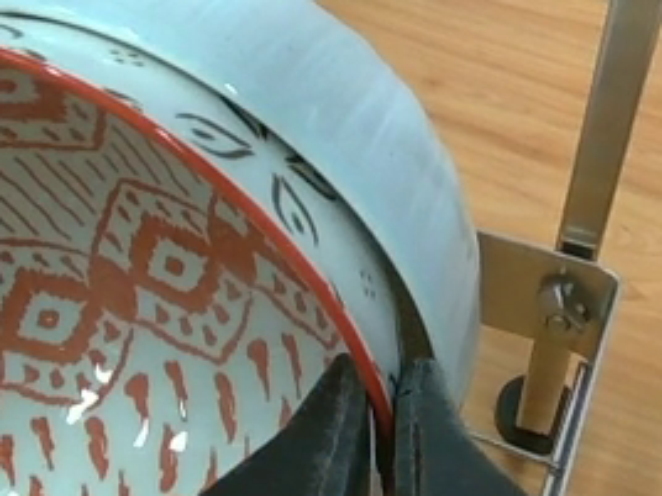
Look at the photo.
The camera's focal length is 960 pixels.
Q: Tell me the distance from the viewpoint to the white ribbed bowl at pixel (263, 90).
A: ~13.4 cm
Q: Pixel (305, 18) and the red-patterned bowl at pixel (16, 287): which is further from the camera?
A: the red-patterned bowl at pixel (16, 287)
Q: How far into the scene is pixel (601, 62), counting from the camera?
A: ~17.7 cm
Q: What's the depth to pixel (16, 198)?
A: ~18.1 cm
Q: Compute the depth of pixel (62, 11) in camera coordinates.
A: ~13.2 cm
Q: What is the distance between the red-patterned bowl at pixel (16, 287) and the white ribbed bowl at pixel (263, 90), measured point to point?
A: ~8.0 cm
Q: Which is the more distant of pixel (324, 442) and pixel (359, 255)?
A: pixel (359, 255)
Q: Quick sanity check: pixel (124, 368) more than 8 cm out from the camera? Write 1 for yes and 0 for no.
A: 1
